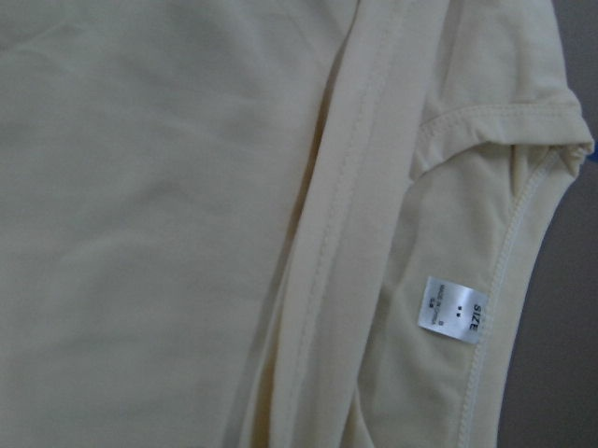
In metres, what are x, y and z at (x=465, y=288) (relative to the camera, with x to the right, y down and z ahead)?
(0.066, 0.026, 0.171)

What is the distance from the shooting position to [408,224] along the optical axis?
0.173m

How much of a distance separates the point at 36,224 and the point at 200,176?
58 mm

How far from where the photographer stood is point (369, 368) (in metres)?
0.162

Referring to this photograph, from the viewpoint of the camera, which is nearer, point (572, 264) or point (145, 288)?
point (145, 288)

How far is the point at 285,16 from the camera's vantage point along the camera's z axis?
0.558 feet

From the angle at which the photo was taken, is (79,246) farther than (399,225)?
No

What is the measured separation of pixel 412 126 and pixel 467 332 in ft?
0.276

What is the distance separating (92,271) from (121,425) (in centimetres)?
5.3

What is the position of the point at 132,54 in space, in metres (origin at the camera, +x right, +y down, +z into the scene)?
(-0.062, -0.062, 0.160)

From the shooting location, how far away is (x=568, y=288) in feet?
0.596

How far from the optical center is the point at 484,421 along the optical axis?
0.166 meters

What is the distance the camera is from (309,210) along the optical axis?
16.2 cm

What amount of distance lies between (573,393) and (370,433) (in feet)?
0.287

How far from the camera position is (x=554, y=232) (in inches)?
7.26

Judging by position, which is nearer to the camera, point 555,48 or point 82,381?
point 82,381

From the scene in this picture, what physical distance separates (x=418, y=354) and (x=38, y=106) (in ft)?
0.546

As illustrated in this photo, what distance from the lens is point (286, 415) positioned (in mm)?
152

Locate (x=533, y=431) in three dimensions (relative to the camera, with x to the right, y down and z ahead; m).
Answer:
(0.092, 0.083, 0.171)

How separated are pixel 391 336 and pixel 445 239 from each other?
1.77 inches

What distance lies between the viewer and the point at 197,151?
160 millimetres
